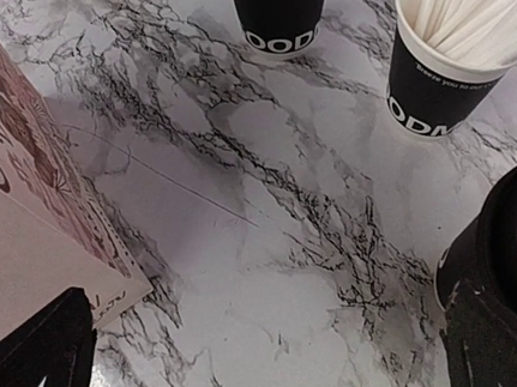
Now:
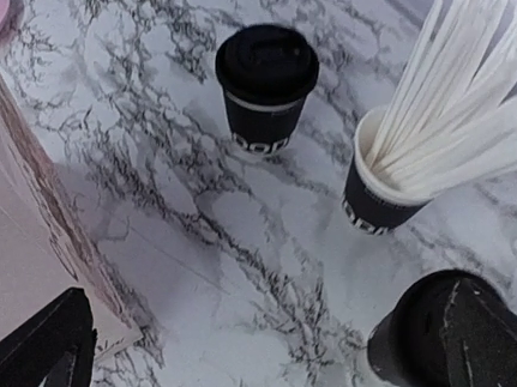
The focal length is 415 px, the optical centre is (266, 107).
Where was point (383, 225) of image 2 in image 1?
[440, 124]
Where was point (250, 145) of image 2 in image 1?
[267, 43]
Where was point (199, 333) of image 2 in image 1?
[223, 279]
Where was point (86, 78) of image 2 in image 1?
[78, 4]
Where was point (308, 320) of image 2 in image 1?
[360, 251]
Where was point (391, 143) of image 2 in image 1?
[443, 9]
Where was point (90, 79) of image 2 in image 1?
[82, 4]
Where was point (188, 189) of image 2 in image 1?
[199, 104]
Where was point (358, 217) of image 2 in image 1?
[408, 116]
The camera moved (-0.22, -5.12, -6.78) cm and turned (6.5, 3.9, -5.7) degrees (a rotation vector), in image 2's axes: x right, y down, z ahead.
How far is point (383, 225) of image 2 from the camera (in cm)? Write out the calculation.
Same point in image 1: (440, 124)
Lens distortion: too large to triangulate
Estimated depth ≈ 34.0 cm
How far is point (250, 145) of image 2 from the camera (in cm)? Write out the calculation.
Same point in image 1: (267, 43)
Lens distortion: small
Without the rotation = (267, 43) rotated by (-6.5, -3.9, 5.7) degrees = (243, 89)
Disparity in y = 89 − 145 = -56 px
Pixels from centre = 89 − 107 = -18 px
Depth = (focal length × move down − pixels from centre × move ahead) / disparity = (415 × (-5.12) − (-18) × (-6.78)) / (-56) = (-2124.8 − 122.04) / (-56) = -2246.84 / (-56) = 40.1 cm
